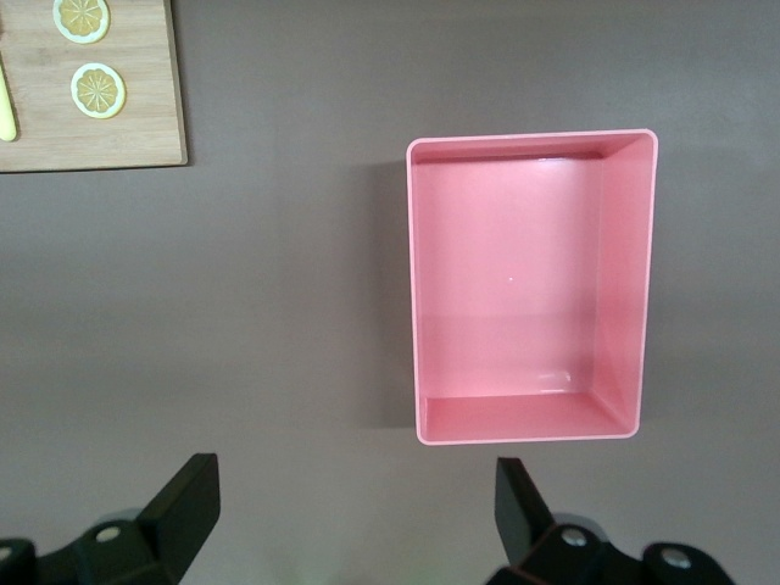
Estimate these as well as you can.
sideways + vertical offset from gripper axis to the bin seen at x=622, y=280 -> Go 26.8 cm right and 3.3 cm up.
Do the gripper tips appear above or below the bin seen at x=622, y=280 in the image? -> In the image, the gripper tips are below the bin seen at x=622, y=280.
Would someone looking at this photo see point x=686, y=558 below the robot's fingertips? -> Yes.
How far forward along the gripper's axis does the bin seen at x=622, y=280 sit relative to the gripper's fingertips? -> Still 36.0 cm.
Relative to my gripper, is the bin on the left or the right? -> The bin? right.
